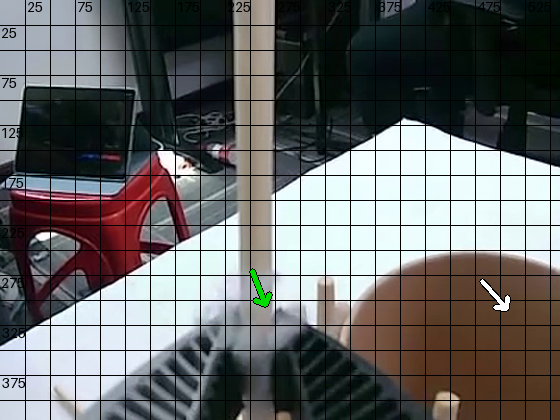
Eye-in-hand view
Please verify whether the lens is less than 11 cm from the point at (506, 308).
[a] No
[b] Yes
a
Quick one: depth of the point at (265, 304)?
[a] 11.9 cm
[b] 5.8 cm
a
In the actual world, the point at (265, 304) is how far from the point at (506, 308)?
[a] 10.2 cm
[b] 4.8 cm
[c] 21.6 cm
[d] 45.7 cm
a
